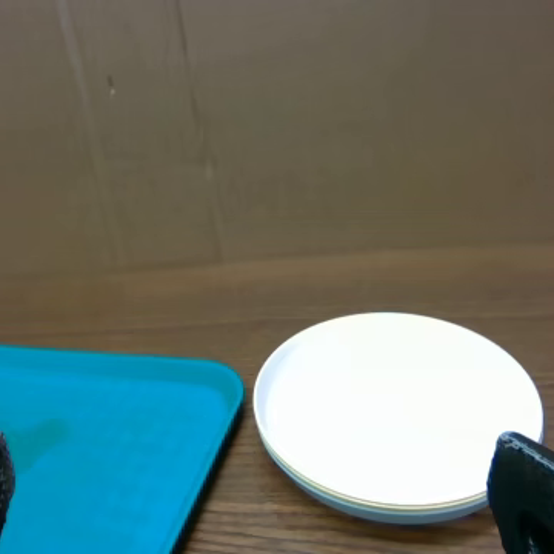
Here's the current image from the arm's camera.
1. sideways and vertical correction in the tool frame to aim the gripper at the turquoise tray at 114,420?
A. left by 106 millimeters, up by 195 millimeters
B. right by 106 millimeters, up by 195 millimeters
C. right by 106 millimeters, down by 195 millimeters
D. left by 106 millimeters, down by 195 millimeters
D.
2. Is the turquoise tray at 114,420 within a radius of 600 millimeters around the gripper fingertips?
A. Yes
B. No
A.
